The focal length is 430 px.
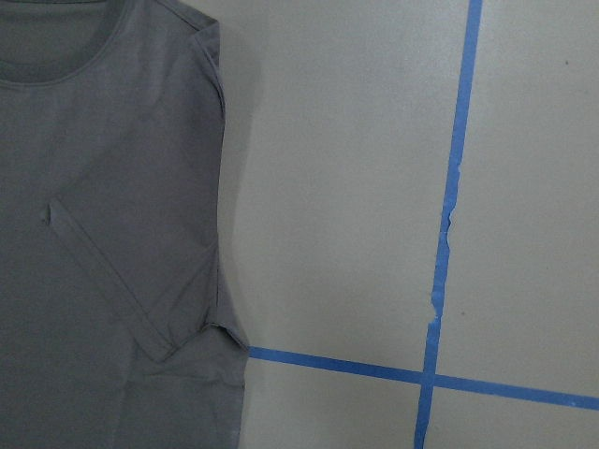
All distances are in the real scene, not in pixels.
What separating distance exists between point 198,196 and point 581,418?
1.172 ft

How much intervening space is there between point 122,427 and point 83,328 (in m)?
0.09

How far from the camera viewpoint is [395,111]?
358 millimetres

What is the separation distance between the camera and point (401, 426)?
35.2 centimetres

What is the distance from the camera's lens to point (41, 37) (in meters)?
0.40

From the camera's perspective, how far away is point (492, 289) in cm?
34.6

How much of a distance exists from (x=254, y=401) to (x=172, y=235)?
158 mm

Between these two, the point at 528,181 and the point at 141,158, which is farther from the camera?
the point at 141,158

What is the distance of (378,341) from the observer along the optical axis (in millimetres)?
356

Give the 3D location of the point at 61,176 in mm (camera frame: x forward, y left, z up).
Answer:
(388, 215, 42)

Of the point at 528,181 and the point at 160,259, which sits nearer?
the point at 528,181

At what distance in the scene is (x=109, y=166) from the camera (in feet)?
1.26

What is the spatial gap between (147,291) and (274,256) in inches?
4.53

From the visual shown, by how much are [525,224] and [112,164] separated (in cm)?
35.1

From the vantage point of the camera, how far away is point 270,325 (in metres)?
0.37

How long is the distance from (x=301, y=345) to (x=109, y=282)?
17.6cm

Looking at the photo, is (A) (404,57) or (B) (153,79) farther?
(B) (153,79)

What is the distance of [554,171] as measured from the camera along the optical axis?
0.34 meters

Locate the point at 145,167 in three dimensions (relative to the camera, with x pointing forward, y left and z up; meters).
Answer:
(0.380, 0.136, 0.049)

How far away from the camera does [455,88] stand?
35.2 cm

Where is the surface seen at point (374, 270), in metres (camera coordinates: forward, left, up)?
(0.357, -0.061, -0.039)
